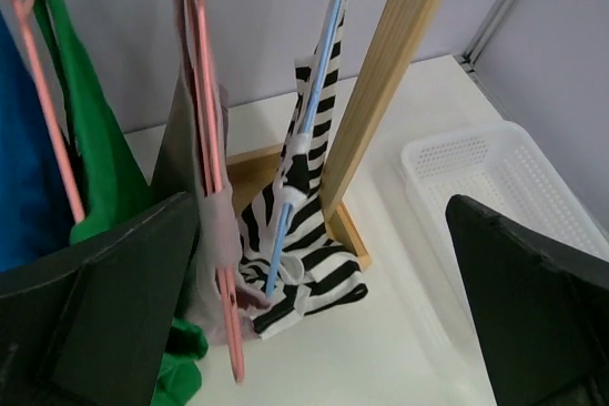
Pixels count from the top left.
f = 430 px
(1) How far must I push the gripper forward so the fingertips line up with the blue cloth located at x=26, y=223? Answer in a sentence.
Solution: In the gripper's forward direction, the gap from the tips to the blue cloth located at x=26, y=223 measures 3.8 centimeters.
(2) What lateral offset do the fingertips have to make up to be aligned with the blue cloth located at x=26, y=223? Answer in a sentence.
Solution: The lateral shift required before the jaws line up with the blue cloth located at x=26, y=223 is 16.7 centimeters left.
(3) Determine the axial distance between the fingertips and the green cloth located at x=110, y=195. Answer in a sentence.
Solution: Along where the gripper points, the separation between its tips and the green cloth located at x=110, y=195 is 7.3 centimeters.
(4) Please report the left/right offset of the green cloth located at x=110, y=195 from the gripper. Answer in a sentence.
Solution: The side offset from the fingertips to the green cloth located at x=110, y=195 works out to 14.1 centimeters left.
